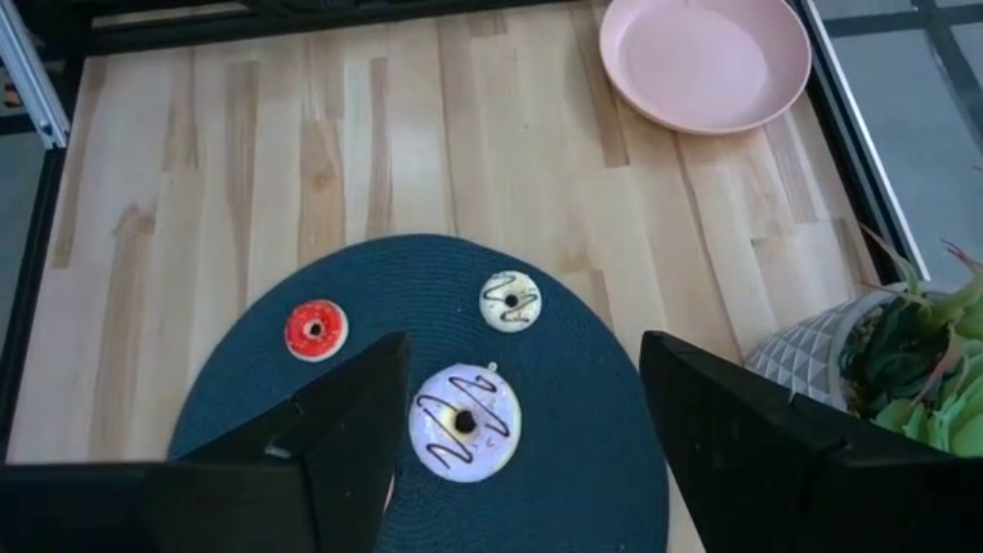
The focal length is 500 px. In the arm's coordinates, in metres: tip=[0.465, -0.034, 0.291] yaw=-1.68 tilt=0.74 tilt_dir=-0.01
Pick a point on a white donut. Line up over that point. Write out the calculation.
White donut: at (510, 301)
Going straight down, the gripper lands at: (534, 437)
Offset right in the image ≈ -0.015 m
Offset up in the image ≈ 0.104 m
Image right, in the arm's axes = (cos(yaw), sin(yaw)) = (cos(-1.68), sin(-1.68)) = (-0.109, -0.994)
Image up, in the arm's axes = (-sin(yaw), cos(yaw)) = (0.994, -0.109)
Move = offset right × image right + offset up × image up = -0.015 × (-0.109, -0.994) + 0.104 × (0.994, -0.109) = (0.105, 0.004) m
Goal = tip + move = (0.465, -0.034) + (0.105, 0.004) = (0.570, -0.030) m
Distance to move = √(0.105² + 0.004²) = 0.105 m
Lined up to begin with (within 0.02 m)? 0.105 ≥ 0.02, so no
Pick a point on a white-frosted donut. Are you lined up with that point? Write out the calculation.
White-frosted donut: at (466, 413)
Going straight down, the gripper lands at: (534, 437)
Offset right in the image ≈ -0.050 m
Offset up in the image ≈ 0.016 m
Image right, in the arm's axes = (cos(yaw), sin(yaw)) = (cos(-1.68), sin(-1.68)) = (-0.109, -0.994)
Image up, in the arm's axes = (-sin(yaw), cos(yaw)) = (0.994, -0.109)
Move = offset right × image right + offset up × image up = -0.050 × (-0.109, -0.994) + 0.016 × (0.994, -0.109) = (0.021, 0.048) m
Goal = tip + move = (0.465, -0.034) + (0.021, 0.048) = (0.486, 0.014) m
Distance to move = √(0.021² + 0.048²) = 0.052 m
Lined up (within 0.02 m)? 0.052 ≥ 0.02, so no
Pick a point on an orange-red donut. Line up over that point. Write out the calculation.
Orange-red donut: at (315, 331)
Going straight down, the gripper lands at: (534, 437)
Offset right in the image ≈ -0.173 m
Offset up in the image ≈ 0.080 m
Image right, in the arm's axes = (cos(yaw), sin(yaw)) = (cos(-1.68), sin(-1.68)) = (-0.109, -0.994)
Image up, in the arm's axes = (-sin(yaw), cos(yaw)) = (0.994, -0.109)
Move = offset right × image right + offset up × image up = -0.173 × (-0.109, -0.994) + 0.080 × (0.994, -0.109) = (0.098, 0.163) m
Goal = tip + move = (0.465, -0.034) + (0.098, 0.163) = (0.563, 0.129) m
Distance to move = √(0.098² + 0.163²) = 0.190 m
Lined up to begin with (within 0.02 m)? 0.190 ≥ 0.02, so no
